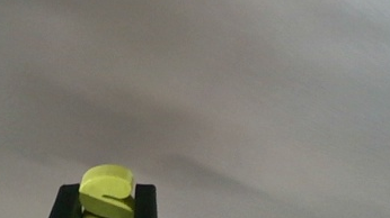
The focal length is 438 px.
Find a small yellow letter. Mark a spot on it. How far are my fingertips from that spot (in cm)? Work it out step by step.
Where the fingertips would meet: pixel (108, 210), depth ≈ 16.4 cm
Small yellow letter: pixel (107, 195), depth ≈ 14.6 cm
Forward = object depth - fingertip depth = 14.6 - 16.4 = -1.8 cm
Right of the fingertips ≈ 0.1 cm
Down from the fingertips ≈ -1.2 cm
Total distance = sqrt(forward^2 + right^2 + down^2) = sqrt((-1.8)^2 + 0.1^2 + (-1.2)^2) = 2.2 cm
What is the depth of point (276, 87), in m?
0.179
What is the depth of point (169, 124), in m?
0.191
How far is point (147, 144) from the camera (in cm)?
19.5
